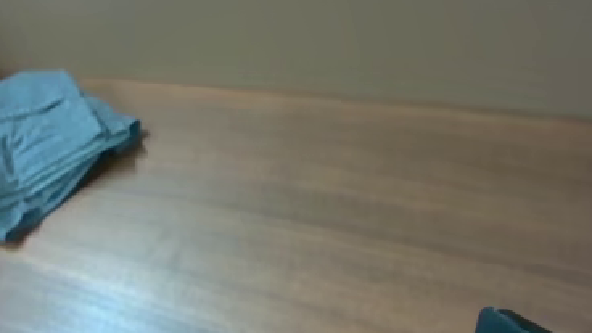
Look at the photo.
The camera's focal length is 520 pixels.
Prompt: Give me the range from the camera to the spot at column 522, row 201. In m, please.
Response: about 0.579 m

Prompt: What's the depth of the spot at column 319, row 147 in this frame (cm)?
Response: about 68.6 cm

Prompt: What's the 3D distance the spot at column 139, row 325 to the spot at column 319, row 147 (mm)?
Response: about 310 mm

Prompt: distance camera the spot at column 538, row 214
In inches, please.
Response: about 22.2 in

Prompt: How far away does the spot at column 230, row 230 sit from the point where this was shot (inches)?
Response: about 23.9 in

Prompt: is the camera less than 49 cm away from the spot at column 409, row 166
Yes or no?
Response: no

